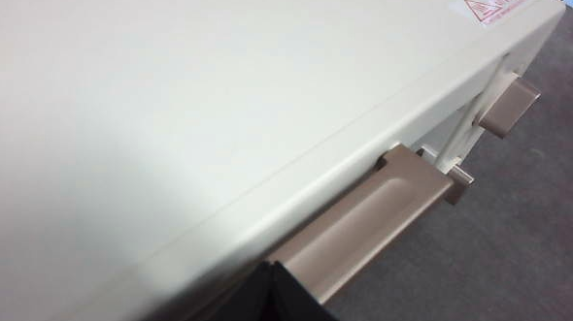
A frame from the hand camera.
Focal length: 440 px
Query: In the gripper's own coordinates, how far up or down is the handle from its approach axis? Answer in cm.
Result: up 0.5
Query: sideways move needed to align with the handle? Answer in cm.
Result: right 3.0
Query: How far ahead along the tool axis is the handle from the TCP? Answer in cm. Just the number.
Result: 3.2
